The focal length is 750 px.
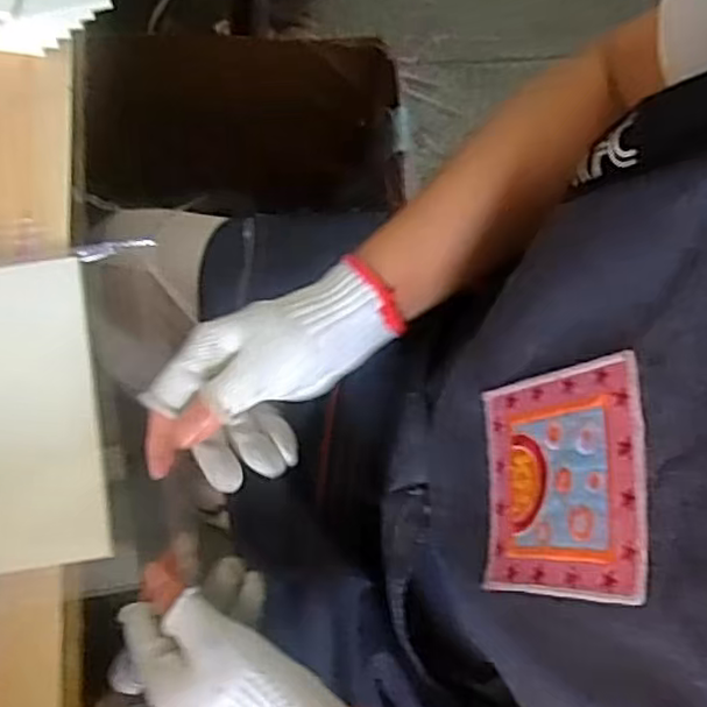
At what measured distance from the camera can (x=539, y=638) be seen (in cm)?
27.7

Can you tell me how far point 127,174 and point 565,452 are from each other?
98.5cm

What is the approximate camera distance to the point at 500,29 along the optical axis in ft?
5.013

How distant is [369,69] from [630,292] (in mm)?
733

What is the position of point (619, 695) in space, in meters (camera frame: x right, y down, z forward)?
(0.079, 0.104, 0.243)

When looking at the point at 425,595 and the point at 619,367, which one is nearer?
the point at 619,367

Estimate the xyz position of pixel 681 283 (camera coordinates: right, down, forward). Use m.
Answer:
(0.101, -0.022, 0.254)

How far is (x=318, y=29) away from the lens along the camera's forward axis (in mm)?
1494

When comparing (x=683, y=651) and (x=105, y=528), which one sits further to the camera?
(x=105, y=528)

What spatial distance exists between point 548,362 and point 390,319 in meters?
0.128

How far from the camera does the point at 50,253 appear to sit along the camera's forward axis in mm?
462

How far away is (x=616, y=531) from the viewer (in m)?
0.258

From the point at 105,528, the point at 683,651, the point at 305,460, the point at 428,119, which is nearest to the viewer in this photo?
the point at 683,651

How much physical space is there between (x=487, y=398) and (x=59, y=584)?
268 millimetres

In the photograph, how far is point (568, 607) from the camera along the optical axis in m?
0.268

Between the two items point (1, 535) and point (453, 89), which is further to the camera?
point (453, 89)

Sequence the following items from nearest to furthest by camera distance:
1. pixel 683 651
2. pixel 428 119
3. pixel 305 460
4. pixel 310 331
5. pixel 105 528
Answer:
pixel 683 651 < pixel 310 331 < pixel 105 528 < pixel 305 460 < pixel 428 119

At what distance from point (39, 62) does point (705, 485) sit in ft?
1.570

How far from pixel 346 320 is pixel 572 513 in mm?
162

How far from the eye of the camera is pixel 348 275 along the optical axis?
0.403 m

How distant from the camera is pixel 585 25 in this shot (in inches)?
61.56

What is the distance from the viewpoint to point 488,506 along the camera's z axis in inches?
12.70

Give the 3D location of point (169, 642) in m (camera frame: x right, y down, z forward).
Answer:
(-0.103, 0.160, 0.406)
